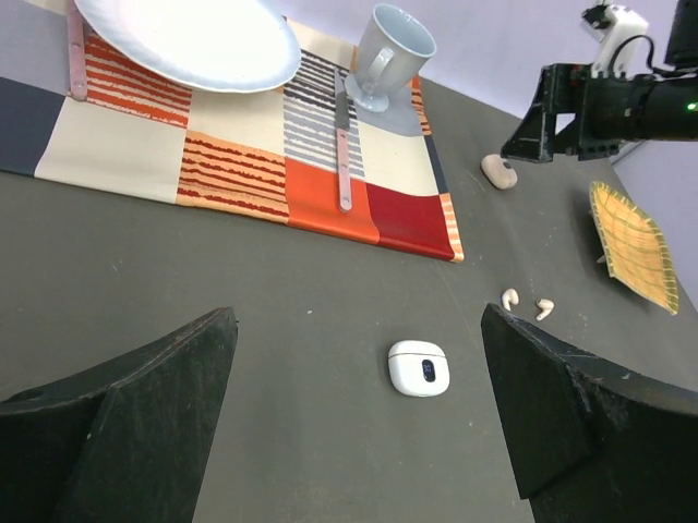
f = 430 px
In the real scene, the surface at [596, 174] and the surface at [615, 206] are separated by five inches, point to point.
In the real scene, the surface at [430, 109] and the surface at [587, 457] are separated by twenty-four inches, point to point.
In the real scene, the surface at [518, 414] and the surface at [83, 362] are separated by ten inches, point to point.
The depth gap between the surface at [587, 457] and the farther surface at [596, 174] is twenty-eight inches.
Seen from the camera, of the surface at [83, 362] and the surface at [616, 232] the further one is the surface at [616, 232].
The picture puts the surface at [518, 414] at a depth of five inches.
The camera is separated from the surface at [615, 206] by twenty-eight inches.
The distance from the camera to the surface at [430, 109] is twenty-four inches.
